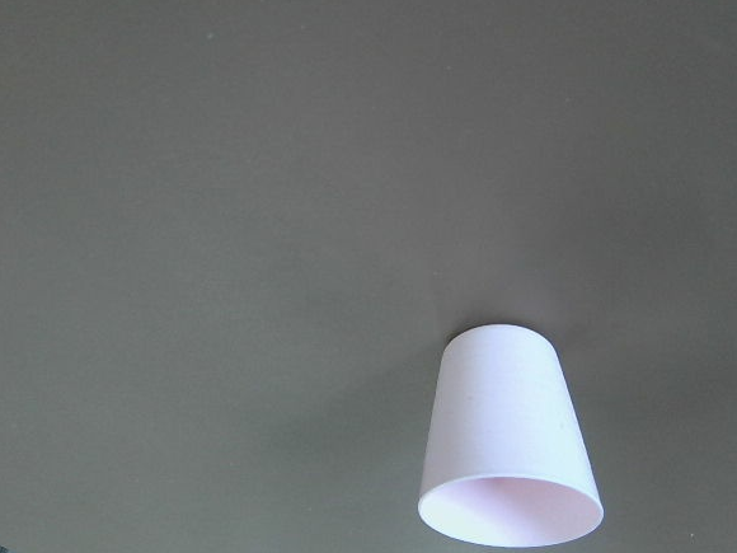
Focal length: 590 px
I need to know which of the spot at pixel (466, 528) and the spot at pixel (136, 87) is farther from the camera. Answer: The spot at pixel (466, 528).
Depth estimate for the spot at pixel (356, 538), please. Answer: 52.3 cm.
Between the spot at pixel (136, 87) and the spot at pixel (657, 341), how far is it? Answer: 25.7 cm.
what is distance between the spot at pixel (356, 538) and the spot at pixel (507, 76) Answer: 44.4 cm.
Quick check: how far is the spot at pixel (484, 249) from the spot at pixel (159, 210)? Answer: 14.4 cm.
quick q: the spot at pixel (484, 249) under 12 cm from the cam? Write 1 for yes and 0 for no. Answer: 0
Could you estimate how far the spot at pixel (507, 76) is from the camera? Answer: 19.9 cm.
